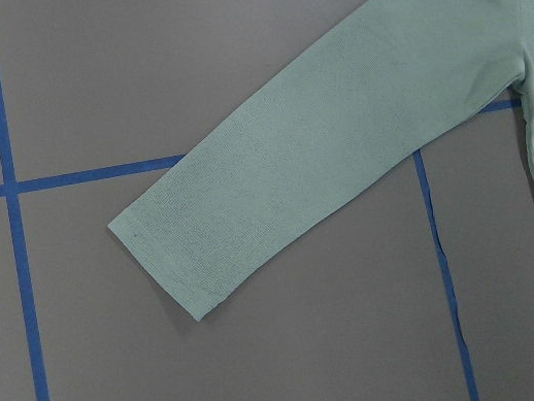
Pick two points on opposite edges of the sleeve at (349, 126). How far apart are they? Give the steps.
Actual size ≈ 14.6 cm
Edge pixels: (293, 61), (386, 170)
Size in the image = √((386 - 293)² + (170 - 61)²) = 143 px
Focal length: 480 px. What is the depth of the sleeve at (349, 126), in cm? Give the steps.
Distance from the camera = focal length × actual size / size in the image = 480 × 14.6 / 143 = 49.0 cm
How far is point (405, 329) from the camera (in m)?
0.471
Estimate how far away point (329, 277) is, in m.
0.462
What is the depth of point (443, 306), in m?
0.483
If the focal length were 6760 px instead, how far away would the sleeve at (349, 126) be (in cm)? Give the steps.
Distance from the camera = focal length × actual size / size in the image = 6760 × 14.6 / 143 = 690.2 cm
